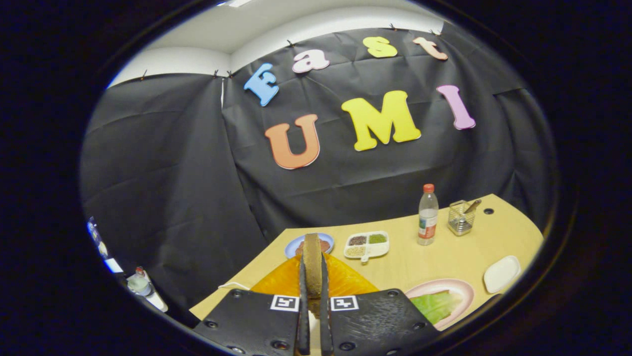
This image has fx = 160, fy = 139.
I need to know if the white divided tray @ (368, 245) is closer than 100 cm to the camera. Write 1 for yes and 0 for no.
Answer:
1
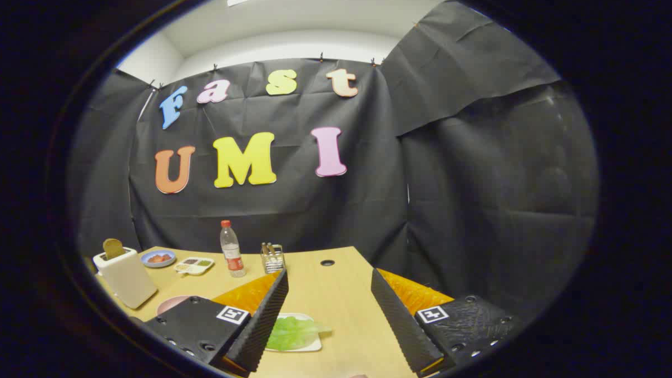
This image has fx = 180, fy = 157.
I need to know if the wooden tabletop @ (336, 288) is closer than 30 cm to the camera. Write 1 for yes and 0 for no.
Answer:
0
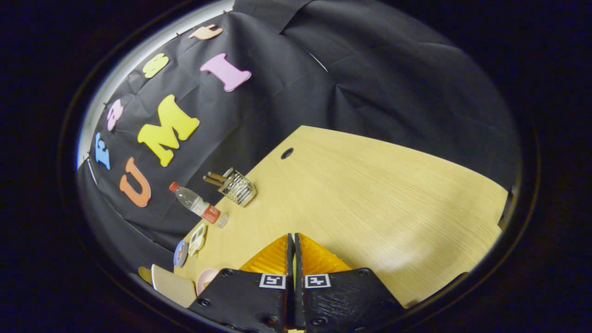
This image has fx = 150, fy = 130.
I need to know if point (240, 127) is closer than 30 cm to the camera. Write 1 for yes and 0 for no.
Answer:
0
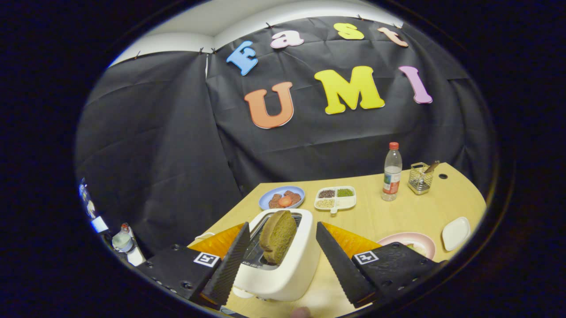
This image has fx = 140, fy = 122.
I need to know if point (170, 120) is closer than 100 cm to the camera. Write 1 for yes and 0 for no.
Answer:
1
